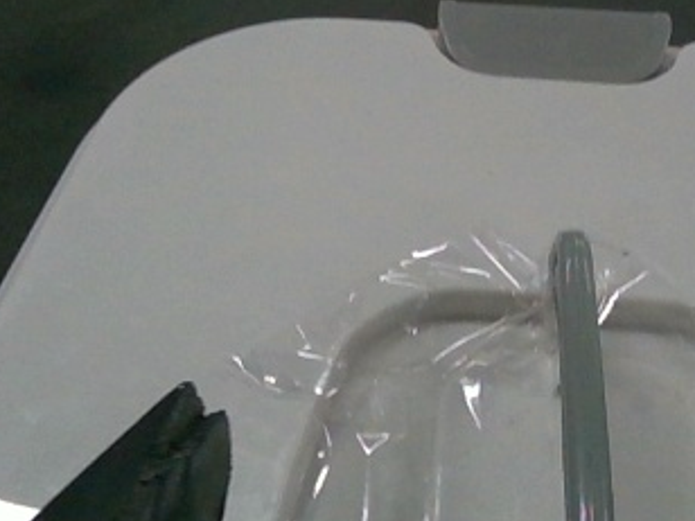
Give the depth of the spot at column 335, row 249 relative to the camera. About 196 millimetres from the camera.
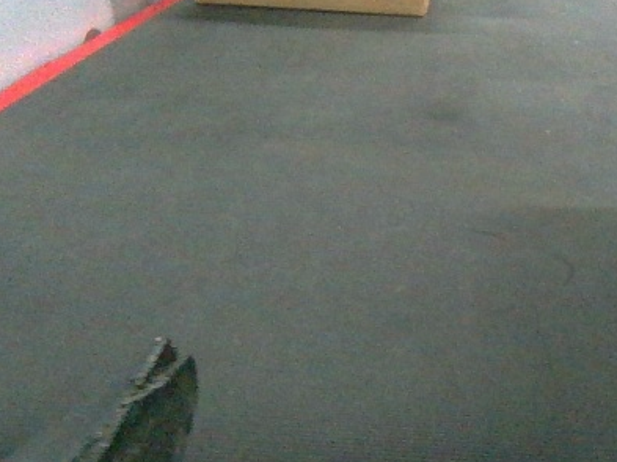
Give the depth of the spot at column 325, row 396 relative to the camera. About 384 millimetres from the camera.
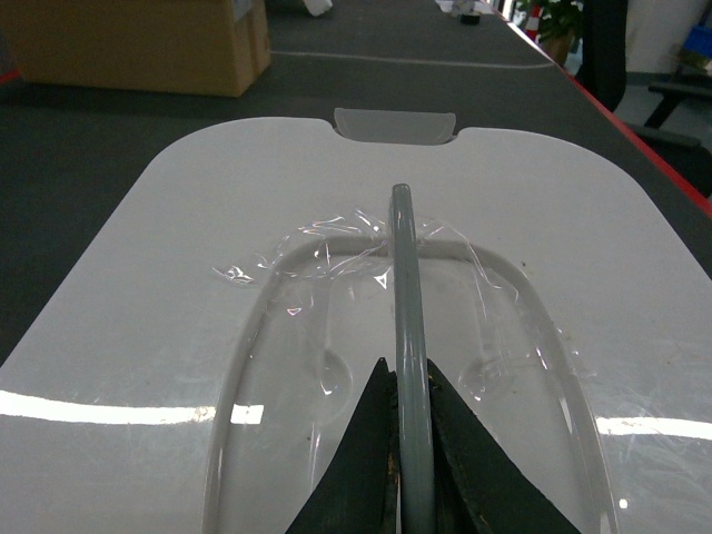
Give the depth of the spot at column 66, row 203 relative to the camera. About 596 millimetres from the camera.
